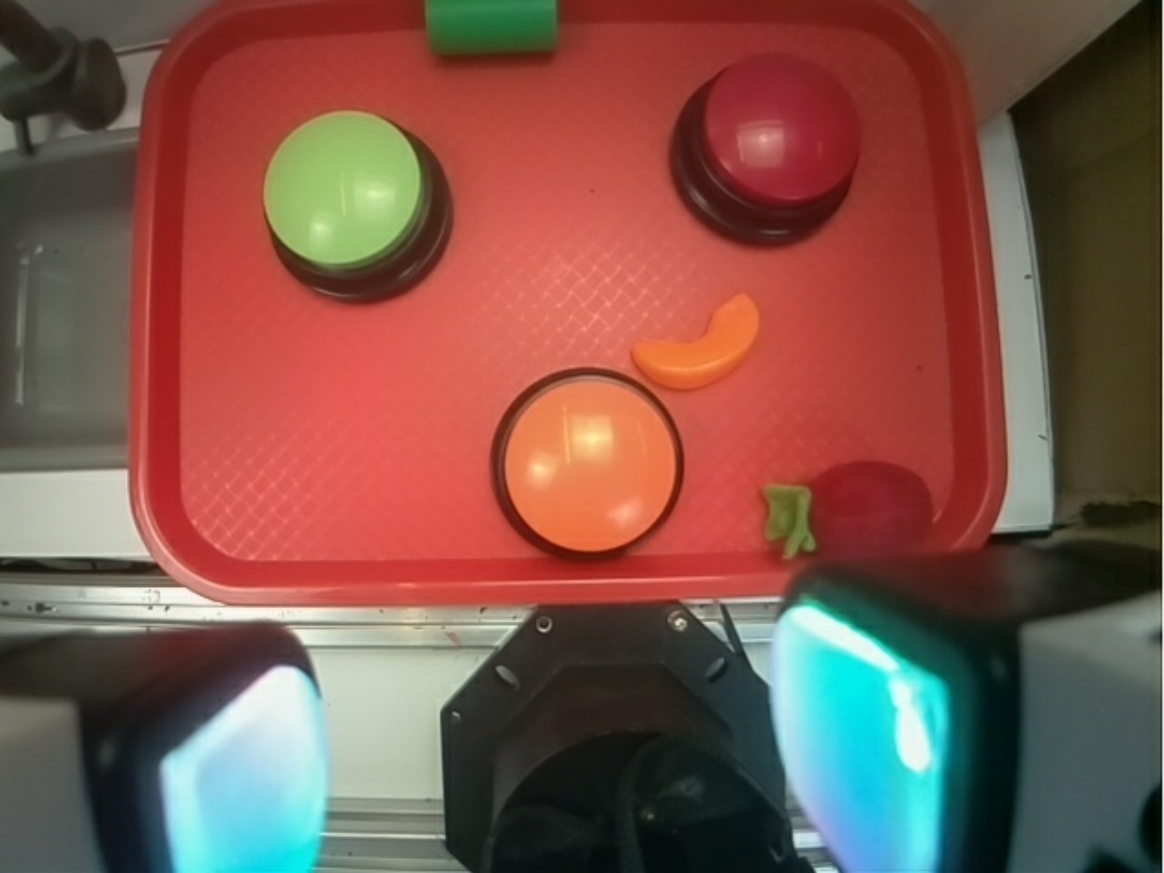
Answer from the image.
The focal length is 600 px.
Estimate the orange button's real width, not how big it looks in the image. No need to be exact. -> 8 cm
